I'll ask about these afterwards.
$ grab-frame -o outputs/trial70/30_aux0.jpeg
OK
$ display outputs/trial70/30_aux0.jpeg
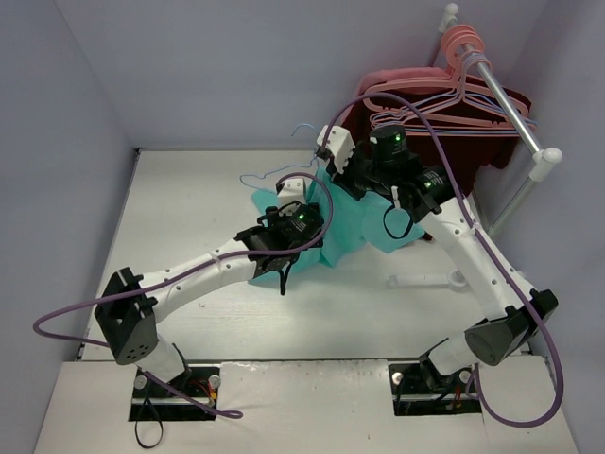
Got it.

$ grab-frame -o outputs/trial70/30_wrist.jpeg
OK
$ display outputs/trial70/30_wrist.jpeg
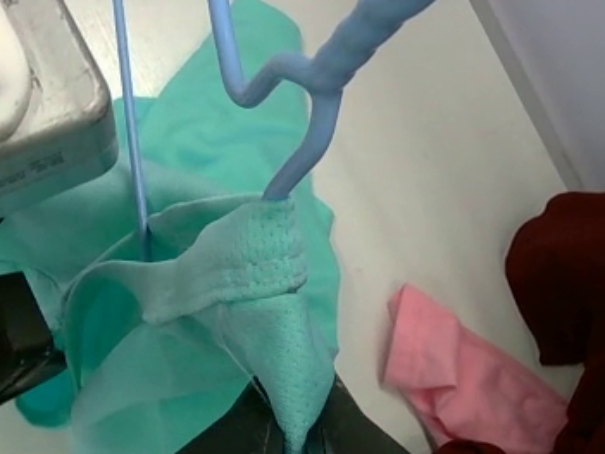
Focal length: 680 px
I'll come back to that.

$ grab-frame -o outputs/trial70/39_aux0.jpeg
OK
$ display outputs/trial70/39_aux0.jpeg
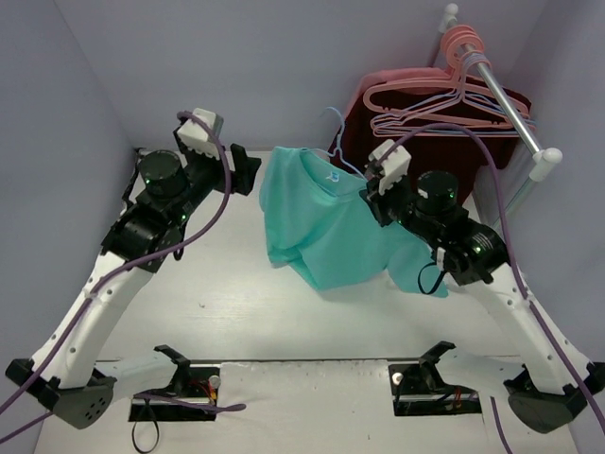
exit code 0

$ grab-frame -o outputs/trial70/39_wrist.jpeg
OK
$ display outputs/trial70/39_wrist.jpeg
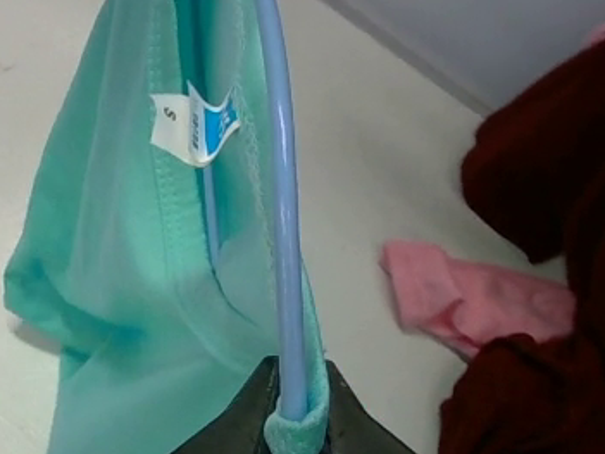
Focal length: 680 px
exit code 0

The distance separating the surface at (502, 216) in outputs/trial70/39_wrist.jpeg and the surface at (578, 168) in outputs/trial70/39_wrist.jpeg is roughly 0.101 m.
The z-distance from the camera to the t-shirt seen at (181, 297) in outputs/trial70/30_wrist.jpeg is 0.139 m.
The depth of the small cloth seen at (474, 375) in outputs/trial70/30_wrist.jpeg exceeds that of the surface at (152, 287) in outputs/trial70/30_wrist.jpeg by 0.344 m.
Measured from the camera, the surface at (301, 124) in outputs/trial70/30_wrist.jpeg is 0.518 m away.
